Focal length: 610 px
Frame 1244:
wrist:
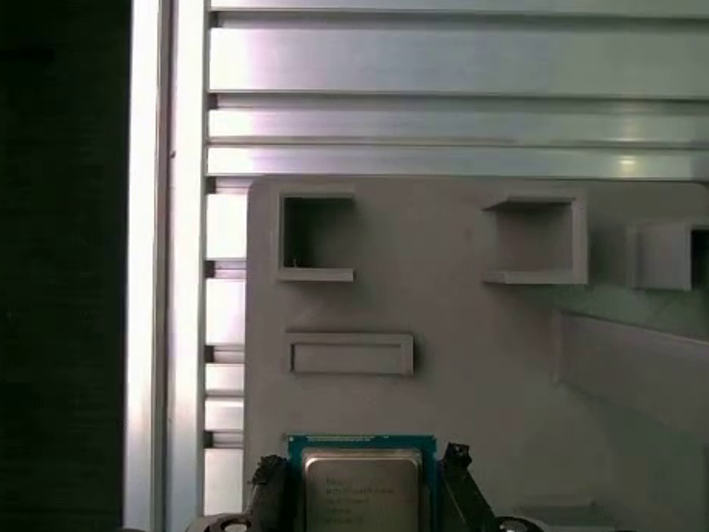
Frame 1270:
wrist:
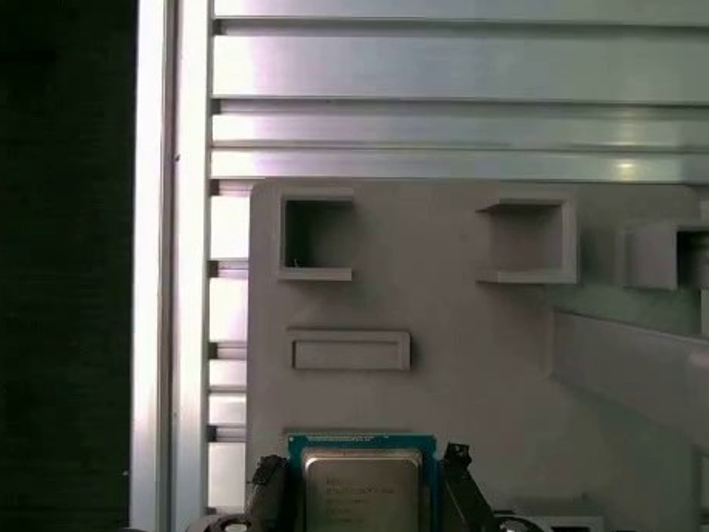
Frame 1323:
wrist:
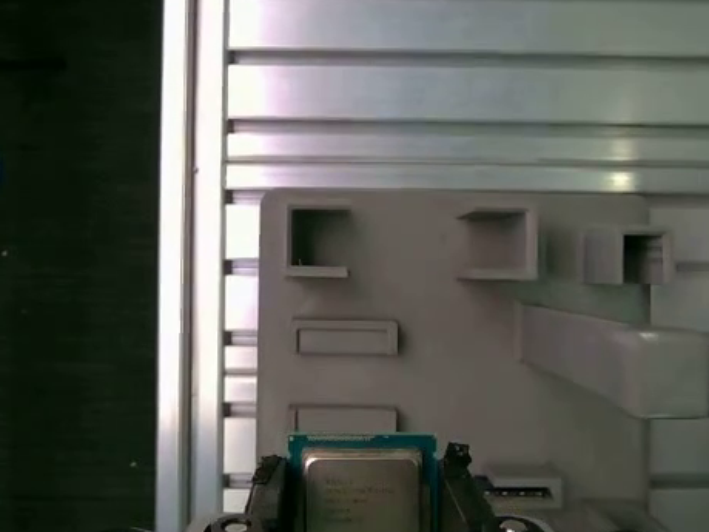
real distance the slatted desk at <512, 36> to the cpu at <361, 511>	29.0 cm
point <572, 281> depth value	34.7 cm
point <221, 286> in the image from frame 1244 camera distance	28.7 cm
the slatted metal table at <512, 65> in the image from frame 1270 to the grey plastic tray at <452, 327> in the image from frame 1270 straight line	13.3 cm
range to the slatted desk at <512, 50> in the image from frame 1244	29.3 cm
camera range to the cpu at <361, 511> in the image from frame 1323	15.1 cm
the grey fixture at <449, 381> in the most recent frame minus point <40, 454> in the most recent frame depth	-82.6 cm
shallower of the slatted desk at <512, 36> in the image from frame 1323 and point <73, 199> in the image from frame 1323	The slatted desk at <512, 36> in the image from frame 1323
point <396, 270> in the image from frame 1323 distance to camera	34.1 cm
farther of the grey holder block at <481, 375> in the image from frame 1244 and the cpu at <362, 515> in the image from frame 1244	The grey holder block
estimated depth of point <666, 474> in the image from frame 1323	35.8 cm
